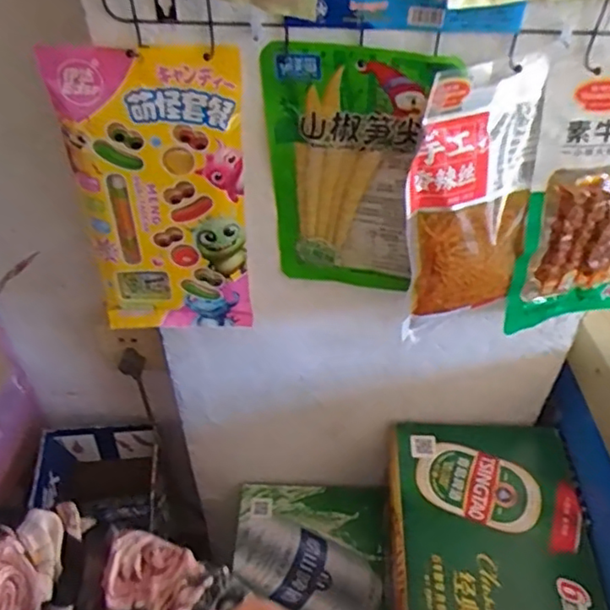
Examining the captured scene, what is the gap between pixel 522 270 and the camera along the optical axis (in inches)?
22.28

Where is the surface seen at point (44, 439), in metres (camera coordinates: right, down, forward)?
(-0.425, 0.220, 0.990)

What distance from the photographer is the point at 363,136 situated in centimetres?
50.2

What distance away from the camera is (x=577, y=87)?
1.537 feet

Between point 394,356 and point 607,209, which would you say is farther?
point 394,356

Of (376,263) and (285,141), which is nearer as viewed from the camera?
(285,141)

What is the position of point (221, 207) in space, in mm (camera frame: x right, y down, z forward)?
(-77, -90, 560)

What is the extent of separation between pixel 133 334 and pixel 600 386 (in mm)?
581

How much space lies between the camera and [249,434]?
886mm

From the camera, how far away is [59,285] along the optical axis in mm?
845

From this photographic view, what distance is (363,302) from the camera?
2.204 feet

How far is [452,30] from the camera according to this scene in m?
0.446

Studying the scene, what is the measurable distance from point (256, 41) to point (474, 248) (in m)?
0.248

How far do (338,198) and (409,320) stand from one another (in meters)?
0.133

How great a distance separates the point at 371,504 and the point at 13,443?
55.8 centimetres

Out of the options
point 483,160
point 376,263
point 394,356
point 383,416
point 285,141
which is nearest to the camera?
point 483,160

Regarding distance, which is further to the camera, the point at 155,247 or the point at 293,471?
the point at 293,471

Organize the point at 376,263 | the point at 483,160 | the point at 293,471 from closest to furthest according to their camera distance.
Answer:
1. the point at 483,160
2. the point at 376,263
3. the point at 293,471

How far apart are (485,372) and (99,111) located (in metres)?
0.511

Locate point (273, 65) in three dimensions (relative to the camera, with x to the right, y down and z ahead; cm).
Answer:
(-2.5, -18.9, 48.0)

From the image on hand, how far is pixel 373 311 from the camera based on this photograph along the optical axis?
67.9cm

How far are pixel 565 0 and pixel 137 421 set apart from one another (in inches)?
33.37

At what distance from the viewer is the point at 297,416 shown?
0.844m
